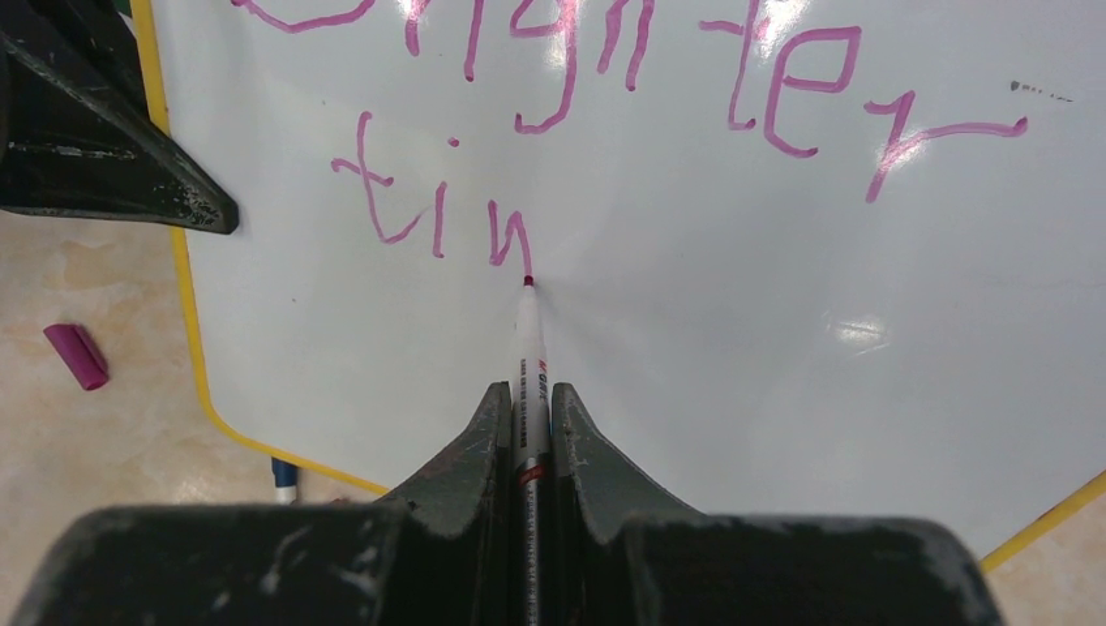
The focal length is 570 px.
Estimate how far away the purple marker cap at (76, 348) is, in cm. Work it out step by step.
Physical size ≈ 4.2 cm
Opposite edges: (59, 323), (102, 385)
Size in the image = √((102 − 59)² + (385 − 323)²) = 75 px
Depth = focal length × physical size / size in the image = 570 × 4.2 / 75 = 31.9 cm
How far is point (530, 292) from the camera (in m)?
0.194
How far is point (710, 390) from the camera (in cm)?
20.6
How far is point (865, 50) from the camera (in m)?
0.139
